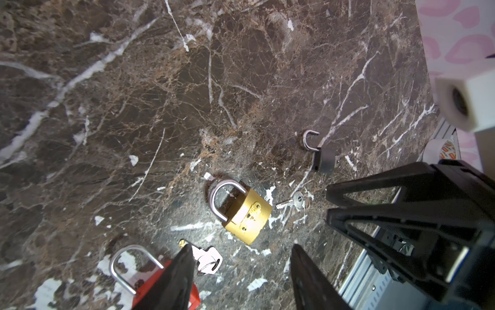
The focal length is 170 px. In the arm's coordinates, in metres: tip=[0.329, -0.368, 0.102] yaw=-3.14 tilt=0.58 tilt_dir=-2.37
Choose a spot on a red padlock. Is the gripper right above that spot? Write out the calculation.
Red padlock: at (131, 247)
Going straight down, the gripper lands at: (200, 202)
Gap right in the image ≈ -0.060 m
Gap up in the image ≈ -0.024 m
Image right, in the arm's axes = (cos(yaw), sin(yaw)) = (cos(-3.14), sin(-3.14)) = (-1.000, -0.002)
Image up, in the arm's axes = (-sin(yaw), cos(yaw)) = (0.002, -1.000)
Move = gap right × image right + gap up × image up = -0.060 × (-1.000, -0.002) + (-0.024) × (0.002, -1.000) = (0.060, 0.024) m
Target = tip + move = (0.329, -0.368) + (0.060, 0.024) = (0.389, -0.344) m
Length of the move = √(0.060² + 0.024²) = 0.065 m
Lined up (within 0.02 m)? 0.065 ≥ 0.02, so no
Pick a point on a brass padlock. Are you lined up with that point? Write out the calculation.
Brass padlock: at (245, 220)
Going straight down, the gripper lands at: (200, 202)
Gap right in the image ≈ 0.042 m
Gap up in the image ≈ -0.019 m
Image right, in the arm's axes = (cos(yaw), sin(yaw)) = (cos(-3.14), sin(-3.14)) = (-1.000, -0.002)
Image up, in the arm's axes = (-sin(yaw), cos(yaw)) = (0.002, -1.000)
Move = gap right × image right + gap up × image up = 0.042 × (-1.000, -0.002) + (-0.019) × (0.002, -1.000) = (-0.042, 0.019) m
Target = tip + move = (0.329, -0.368) + (-0.042, 0.019) = (0.287, -0.349) m
Length of the move = √((-0.042)² + 0.019²) = 0.046 m
Lined up (within 0.02 m)? 0.046 ≥ 0.02, so no
